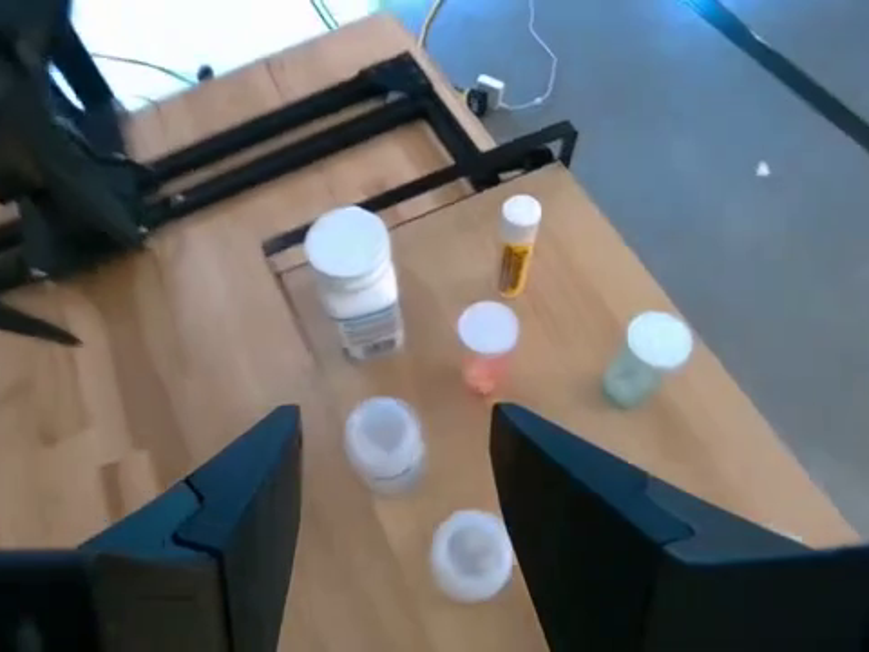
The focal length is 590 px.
Operator: The yellow-labelled bottle near (x=522, y=210) vs. the small white-capped bottle near (x=348, y=238) — which is nearer the gripper?
Robot: the small white-capped bottle
Operator: how far in front of the tool tip is the printed label near (x=368, y=332), along the approach
Robot: roughly 7.3 inches
Operator: Hey, is the hand aimed at the printed label near (x=368, y=332) to within about 1 inch? (Y/N)
Robot: N
